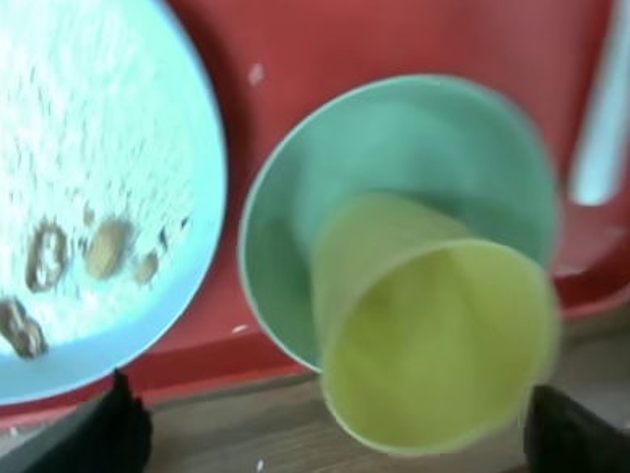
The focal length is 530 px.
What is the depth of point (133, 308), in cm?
22.2
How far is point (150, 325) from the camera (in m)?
0.22
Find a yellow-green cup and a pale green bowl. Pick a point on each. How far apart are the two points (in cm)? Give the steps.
Yellow-green cup: pixel (409, 371), depth ≈ 19.2 cm
Pale green bowl: pixel (424, 137), depth ≈ 21.8 cm
Gap across the image ≈ 9.0 cm
Depth gap = 21.8 - 19.2 = 2.6 cm
Distance = √(gap across the image² + depth gap²) = √(9.0² + 2.6²) = 9.4 cm
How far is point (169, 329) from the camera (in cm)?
21.6
